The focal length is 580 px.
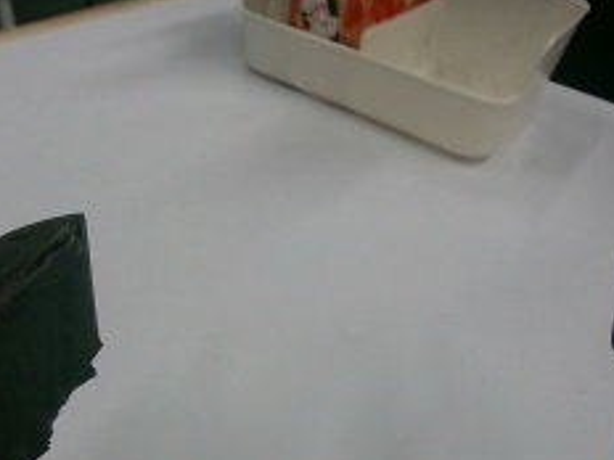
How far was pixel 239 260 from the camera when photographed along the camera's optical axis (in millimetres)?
302

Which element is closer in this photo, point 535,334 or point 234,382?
point 234,382

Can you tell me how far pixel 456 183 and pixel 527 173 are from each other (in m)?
0.06

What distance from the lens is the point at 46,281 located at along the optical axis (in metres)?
0.08

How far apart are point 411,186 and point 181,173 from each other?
0.15 m

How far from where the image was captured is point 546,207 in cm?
37.4

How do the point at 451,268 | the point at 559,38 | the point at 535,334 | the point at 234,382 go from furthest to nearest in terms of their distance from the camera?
the point at 559,38 > the point at 451,268 > the point at 535,334 > the point at 234,382

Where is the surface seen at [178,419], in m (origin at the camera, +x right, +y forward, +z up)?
(-0.051, 0.230, -0.076)

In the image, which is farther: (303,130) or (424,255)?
(303,130)

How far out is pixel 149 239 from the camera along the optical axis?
305 mm

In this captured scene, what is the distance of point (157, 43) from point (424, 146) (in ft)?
0.81

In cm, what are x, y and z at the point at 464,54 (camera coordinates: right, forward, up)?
(13.2, 48.1, 14.8)

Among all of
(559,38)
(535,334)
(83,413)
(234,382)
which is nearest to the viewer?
(83,413)

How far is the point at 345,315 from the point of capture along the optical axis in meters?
0.28

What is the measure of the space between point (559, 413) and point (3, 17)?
1929mm

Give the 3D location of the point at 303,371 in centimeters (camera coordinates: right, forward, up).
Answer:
(-0.2, 25.5, -6.2)

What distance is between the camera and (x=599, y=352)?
0.28 metres

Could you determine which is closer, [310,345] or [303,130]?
[310,345]

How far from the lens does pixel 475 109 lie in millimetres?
370

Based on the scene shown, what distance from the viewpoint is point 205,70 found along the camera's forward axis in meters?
0.46

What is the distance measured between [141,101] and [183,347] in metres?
0.22

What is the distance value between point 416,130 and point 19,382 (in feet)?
1.20

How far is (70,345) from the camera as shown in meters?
0.08
